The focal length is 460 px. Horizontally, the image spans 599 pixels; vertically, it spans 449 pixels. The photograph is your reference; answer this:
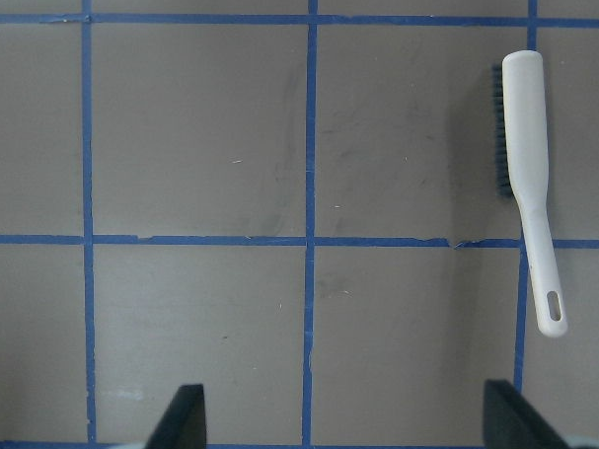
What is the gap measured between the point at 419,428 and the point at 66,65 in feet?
1.83

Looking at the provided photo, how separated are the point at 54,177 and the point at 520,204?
493mm

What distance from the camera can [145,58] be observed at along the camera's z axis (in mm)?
495

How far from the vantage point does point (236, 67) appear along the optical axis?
49.4 centimetres

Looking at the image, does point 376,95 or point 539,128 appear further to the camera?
point 376,95

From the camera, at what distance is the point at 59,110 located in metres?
0.50

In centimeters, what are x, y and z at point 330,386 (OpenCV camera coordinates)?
(3.5, 18.2, 51.4)

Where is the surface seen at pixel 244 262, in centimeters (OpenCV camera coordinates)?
(-6.1, 4.3, 50.7)

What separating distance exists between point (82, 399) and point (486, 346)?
1.507ft

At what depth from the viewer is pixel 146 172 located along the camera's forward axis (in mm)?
503

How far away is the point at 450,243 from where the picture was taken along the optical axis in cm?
50.2

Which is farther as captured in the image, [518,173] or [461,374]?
[461,374]

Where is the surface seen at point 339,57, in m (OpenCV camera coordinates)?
(0.043, -0.179, 0.491)

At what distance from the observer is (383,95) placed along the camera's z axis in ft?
1.62

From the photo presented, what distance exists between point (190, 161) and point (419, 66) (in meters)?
0.27

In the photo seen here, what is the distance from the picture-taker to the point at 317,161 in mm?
499

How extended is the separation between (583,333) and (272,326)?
348 mm

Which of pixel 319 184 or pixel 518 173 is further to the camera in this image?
pixel 319 184

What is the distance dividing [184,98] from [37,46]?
0.544 ft

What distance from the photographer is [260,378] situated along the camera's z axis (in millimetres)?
515

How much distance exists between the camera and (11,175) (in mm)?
505
